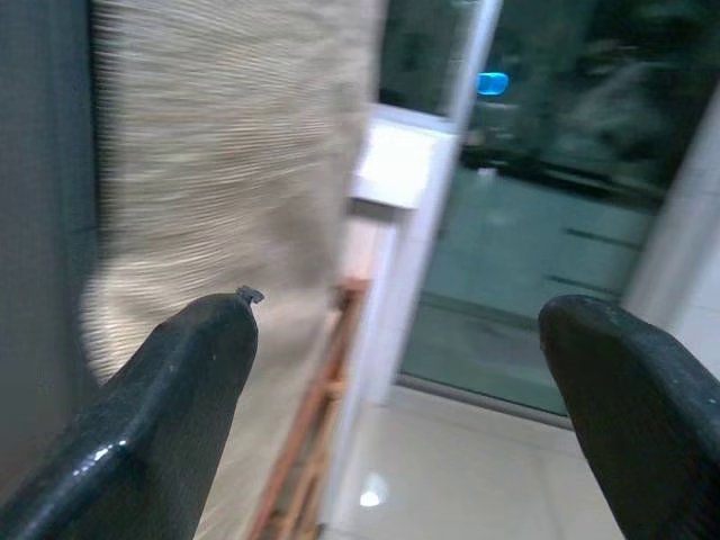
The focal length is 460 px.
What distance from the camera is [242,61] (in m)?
0.163

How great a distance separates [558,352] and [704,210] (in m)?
1.203

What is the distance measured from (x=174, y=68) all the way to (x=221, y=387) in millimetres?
104

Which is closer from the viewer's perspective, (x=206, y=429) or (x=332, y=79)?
(x=206, y=429)

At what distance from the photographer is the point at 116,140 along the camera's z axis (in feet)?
0.445

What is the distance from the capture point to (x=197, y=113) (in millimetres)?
149

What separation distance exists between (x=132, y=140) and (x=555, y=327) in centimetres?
12.7

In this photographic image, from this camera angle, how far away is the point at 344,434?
803mm

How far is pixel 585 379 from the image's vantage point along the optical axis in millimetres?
84

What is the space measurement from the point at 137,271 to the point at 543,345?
0.125 m

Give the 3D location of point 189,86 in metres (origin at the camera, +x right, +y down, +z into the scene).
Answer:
(-0.053, -0.057, 0.143)

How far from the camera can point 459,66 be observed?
3.302 ft

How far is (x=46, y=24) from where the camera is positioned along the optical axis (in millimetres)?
121

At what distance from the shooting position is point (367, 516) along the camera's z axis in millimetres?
942

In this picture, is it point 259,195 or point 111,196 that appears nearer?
point 111,196

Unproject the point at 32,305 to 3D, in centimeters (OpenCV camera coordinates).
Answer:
(-10.8, 1.2, 15.2)

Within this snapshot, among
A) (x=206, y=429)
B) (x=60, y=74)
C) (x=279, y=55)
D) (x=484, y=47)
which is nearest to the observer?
(x=206, y=429)

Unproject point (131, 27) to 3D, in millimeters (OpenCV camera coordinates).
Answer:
(-63, -66, 127)

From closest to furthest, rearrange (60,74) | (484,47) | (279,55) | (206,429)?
(206,429), (60,74), (279,55), (484,47)

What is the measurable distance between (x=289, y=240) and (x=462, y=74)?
907 millimetres

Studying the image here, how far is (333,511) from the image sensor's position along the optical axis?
94.2cm

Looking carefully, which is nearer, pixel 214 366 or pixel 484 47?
pixel 214 366
